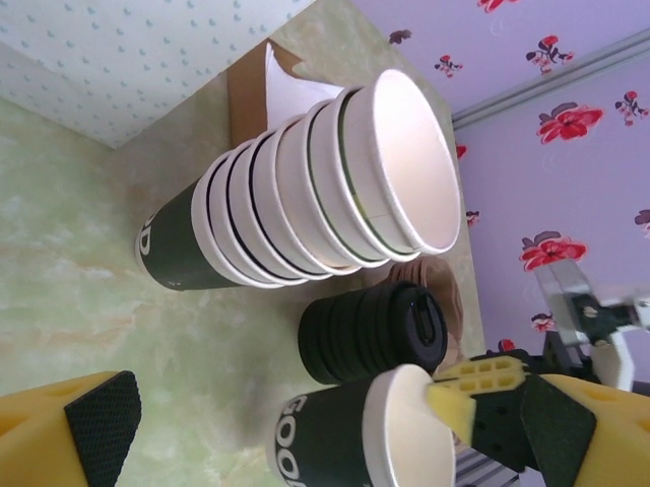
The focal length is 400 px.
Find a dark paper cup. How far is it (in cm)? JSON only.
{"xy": [371, 431], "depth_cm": 22.2}
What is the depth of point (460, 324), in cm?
50.1
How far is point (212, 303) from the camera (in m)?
0.332
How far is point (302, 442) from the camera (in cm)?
25.3
